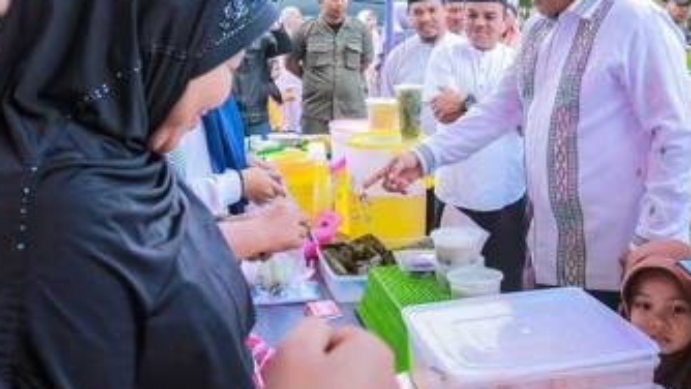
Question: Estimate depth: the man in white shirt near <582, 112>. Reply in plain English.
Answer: The z-distance from the camera to the man in white shirt near <582, 112> is 7.2 ft.

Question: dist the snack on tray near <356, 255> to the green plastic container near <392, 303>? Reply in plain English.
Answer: Straight-line distance, the snack on tray near <356, 255> to the green plastic container near <392, 303>: 1.2 ft.

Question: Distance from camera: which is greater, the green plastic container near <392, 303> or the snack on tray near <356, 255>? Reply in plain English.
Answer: Between the green plastic container near <392, 303> and the snack on tray near <356, 255>, the object deeper in the scene is the snack on tray.

